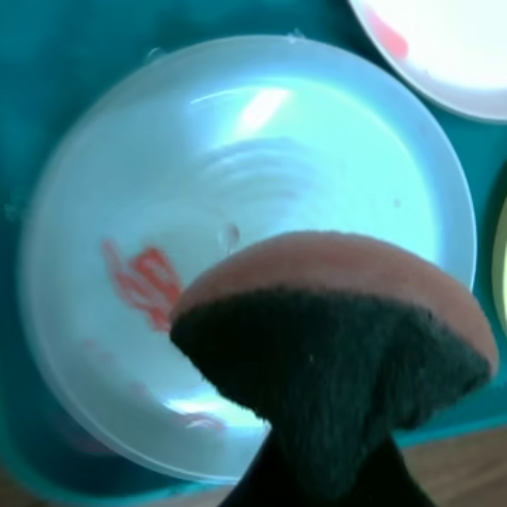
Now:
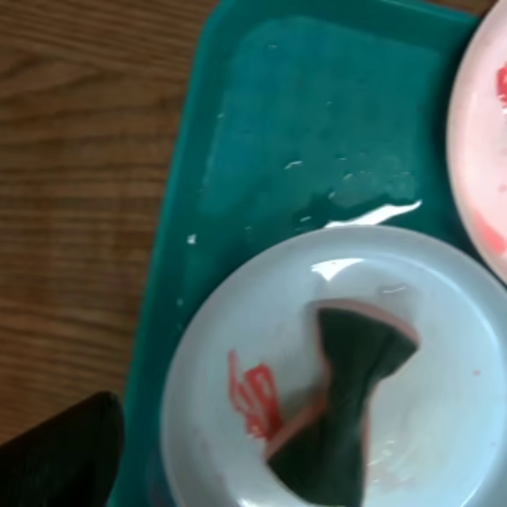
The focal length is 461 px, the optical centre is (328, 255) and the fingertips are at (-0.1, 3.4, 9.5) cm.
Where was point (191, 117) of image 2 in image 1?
out of view
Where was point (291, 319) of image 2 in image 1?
[174, 183]
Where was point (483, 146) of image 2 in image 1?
out of view
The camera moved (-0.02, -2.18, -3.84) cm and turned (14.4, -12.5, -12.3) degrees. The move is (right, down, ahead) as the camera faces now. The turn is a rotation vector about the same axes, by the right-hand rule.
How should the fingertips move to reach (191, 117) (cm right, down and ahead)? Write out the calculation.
Match in image 1: out of view, so can't triangulate
Depth by eye ~ 22.3 cm
Right of the camera = (x - centre x) * depth / focal length = (191 - 328) * 22.3 / 461 = -6.6 cm
Down from the camera = (y - centre y) * depth / focal length = (117 - 255) * 22.3 / 461 = -6.7 cm
Offset = (right, down, depth) - fingertips = (-6.6, -6.7, 22.3) - (-0.1, 3.4, 9.5) = (-6.5, -10.1, 12.8) cm
Between the fingers? no
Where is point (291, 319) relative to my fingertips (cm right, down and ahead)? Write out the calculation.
Match in image 1: (174, 183)
Lens distortion: small
With the camera's turn undone = (174, 183) rotated by (-14.4, 12.5, 12.3) degrees = (286, 281)
Parallax in y = 281 - 319 = -38 px
Pixels from centre = 281 - 255 = 26 px
Depth = (focal length * move down - pixels from centre * move ahead) / parallax = (461 * (-2.18) - 26 * (-3.84)) / (-38) = (-1004.98 - (-99.84)) / (-38) = -905.14 / (-38) = 23.8 cm
Right of the camera = (x - centre x) * depth / focal length = (291 - 328) * 23.8 / 461 = -1.9 cm
Down from the camera = (y - centre y) * depth / focal length = (319 - 255) * 23.8 / 461 = 3.3 cm
Offset = (right, down, depth) - fingertips = (-1.9, 3.3, 23.8) - (-0.1, 3.4, 9.5) = (-1.8, -0.1, 14.3) cm
Between the fingers? no
